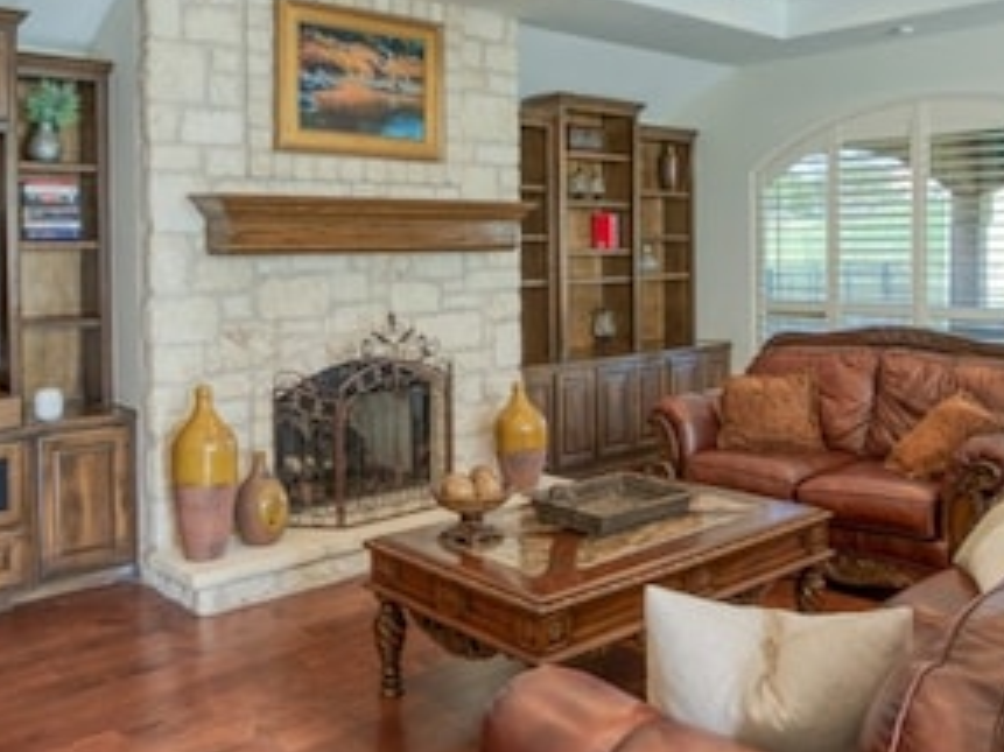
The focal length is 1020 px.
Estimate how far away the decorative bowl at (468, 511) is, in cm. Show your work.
Opposite edges: (471, 467), (471, 550)
True size ≈ 26.7 cm
Size in pixels = 550 − 467 = 83 px
Distance = focal length × true size / size in pixels = 1020 × 26.7 / 83 = 328.1 cm
